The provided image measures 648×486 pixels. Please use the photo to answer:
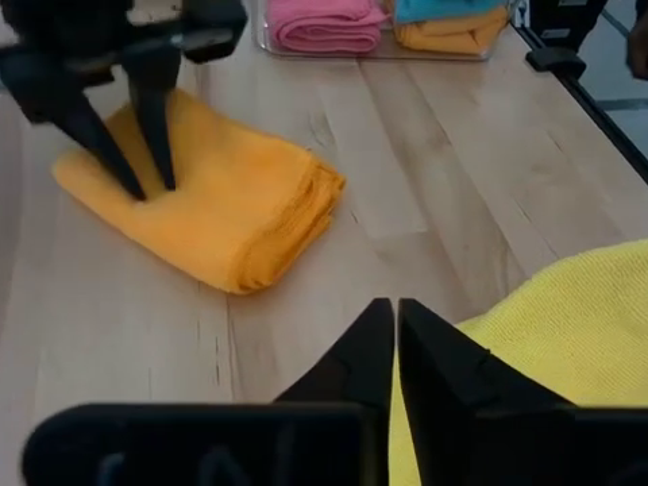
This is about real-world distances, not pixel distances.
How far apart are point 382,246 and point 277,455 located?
0.818 feet

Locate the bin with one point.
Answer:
[386, 33]

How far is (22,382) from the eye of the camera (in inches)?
8.65

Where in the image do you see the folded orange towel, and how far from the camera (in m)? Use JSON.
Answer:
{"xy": [219, 196], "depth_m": 0.266}

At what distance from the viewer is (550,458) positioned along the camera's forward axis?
0.037 metres

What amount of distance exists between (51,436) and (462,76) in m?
0.434

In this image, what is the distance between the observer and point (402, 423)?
0.636ft

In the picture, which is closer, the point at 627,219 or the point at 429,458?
the point at 429,458

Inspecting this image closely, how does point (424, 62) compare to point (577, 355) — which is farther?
point (424, 62)

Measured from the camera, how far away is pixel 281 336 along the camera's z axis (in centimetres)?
24.0

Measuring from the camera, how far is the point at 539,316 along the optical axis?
8.58 inches

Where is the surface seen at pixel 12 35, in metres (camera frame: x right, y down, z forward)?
(-0.254, -0.170, 0.381)

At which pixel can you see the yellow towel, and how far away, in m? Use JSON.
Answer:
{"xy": [616, 336], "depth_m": 0.214}

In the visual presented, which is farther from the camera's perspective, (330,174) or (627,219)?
(627,219)

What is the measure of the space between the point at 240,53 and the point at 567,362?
35.3 centimetres

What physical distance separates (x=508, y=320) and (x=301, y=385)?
0.181m

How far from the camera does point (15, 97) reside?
23.3 cm

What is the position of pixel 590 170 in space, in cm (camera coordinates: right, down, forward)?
(21.9, -5.9, 34.0)

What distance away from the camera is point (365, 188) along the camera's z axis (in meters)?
0.310

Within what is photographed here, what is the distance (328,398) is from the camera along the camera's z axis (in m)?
0.060
